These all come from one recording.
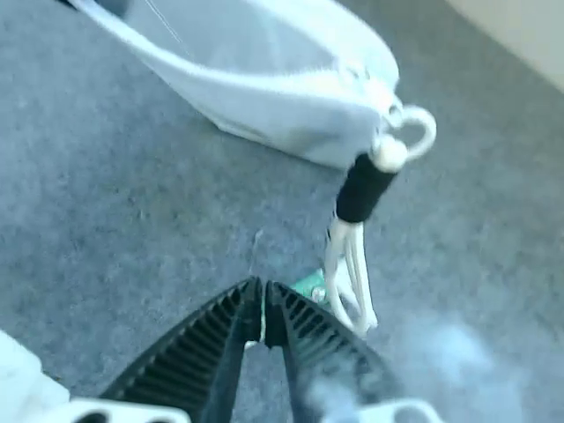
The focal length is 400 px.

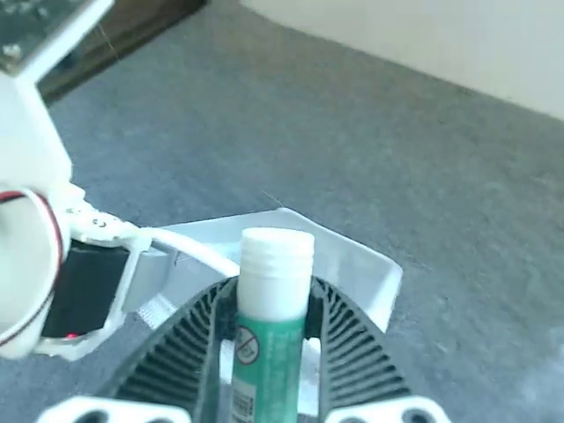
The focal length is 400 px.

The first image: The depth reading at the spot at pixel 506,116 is 39.6 cm.
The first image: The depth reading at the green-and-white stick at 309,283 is 25.5 cm.
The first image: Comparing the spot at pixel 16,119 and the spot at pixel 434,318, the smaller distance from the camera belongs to the spot at pixel 434,318.
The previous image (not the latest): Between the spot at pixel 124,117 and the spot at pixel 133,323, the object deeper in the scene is the spot at pixel 124,117.
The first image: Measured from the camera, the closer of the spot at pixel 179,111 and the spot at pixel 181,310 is the spot at pixel 181,310.
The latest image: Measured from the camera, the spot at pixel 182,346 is 9.8 cm away.
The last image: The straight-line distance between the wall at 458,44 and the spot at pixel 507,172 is 16.5 cm.
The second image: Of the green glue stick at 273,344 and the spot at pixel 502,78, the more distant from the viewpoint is the spot at pixel 502,78.
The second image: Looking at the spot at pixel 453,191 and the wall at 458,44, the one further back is the wall at 458,44.
